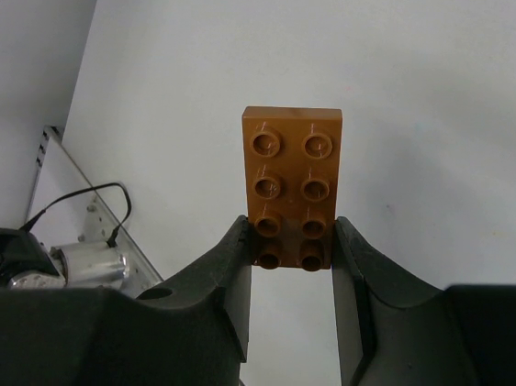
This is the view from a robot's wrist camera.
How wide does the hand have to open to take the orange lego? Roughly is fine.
0.03 metres

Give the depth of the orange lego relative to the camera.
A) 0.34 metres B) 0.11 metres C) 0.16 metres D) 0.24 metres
B

